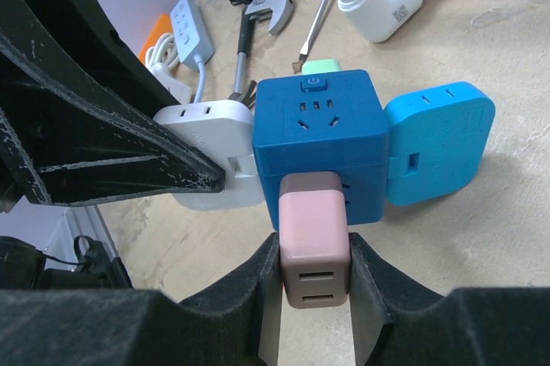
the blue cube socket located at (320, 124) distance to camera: 14.3 cm
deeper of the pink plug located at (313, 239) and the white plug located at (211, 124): The white plug
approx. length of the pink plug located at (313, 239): 5.3 cm
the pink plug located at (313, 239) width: 2.5 cm
